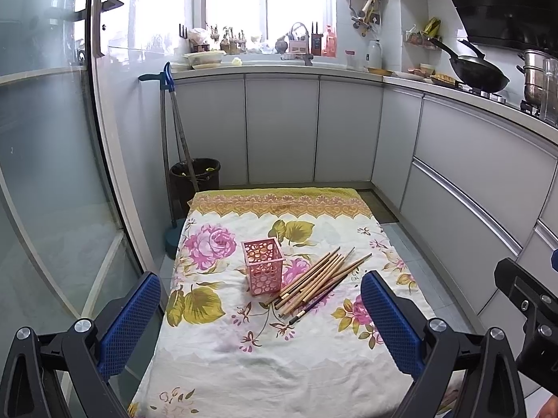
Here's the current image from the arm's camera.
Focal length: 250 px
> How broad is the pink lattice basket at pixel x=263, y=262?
approximately 7.2 cm
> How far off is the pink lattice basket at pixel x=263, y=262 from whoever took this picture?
approximately 46.3 cm
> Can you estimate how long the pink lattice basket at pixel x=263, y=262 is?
approximately 11.8 cm
